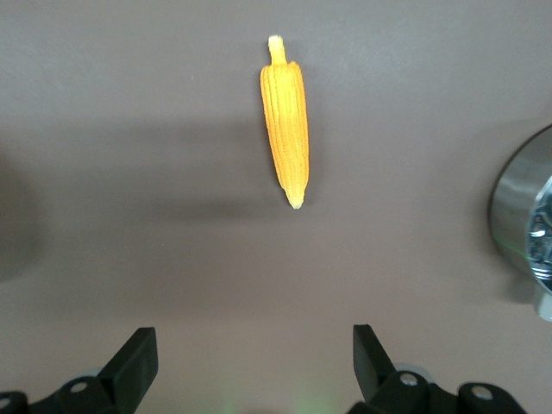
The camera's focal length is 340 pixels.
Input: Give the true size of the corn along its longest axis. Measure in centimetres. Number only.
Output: 20.5
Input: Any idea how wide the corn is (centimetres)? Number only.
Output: 4.6
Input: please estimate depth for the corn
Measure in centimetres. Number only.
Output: 37.0
